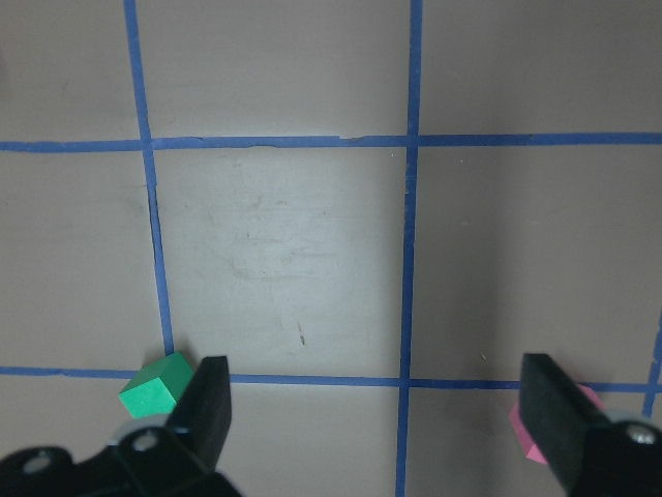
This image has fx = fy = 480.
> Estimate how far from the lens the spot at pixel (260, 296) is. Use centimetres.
47.1 centimetres
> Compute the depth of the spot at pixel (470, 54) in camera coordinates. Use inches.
15.7 inches
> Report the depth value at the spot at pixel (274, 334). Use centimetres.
48.2 centimetres
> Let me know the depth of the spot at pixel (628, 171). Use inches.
16.4 inches
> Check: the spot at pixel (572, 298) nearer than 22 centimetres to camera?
No
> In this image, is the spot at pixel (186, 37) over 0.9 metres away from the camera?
No
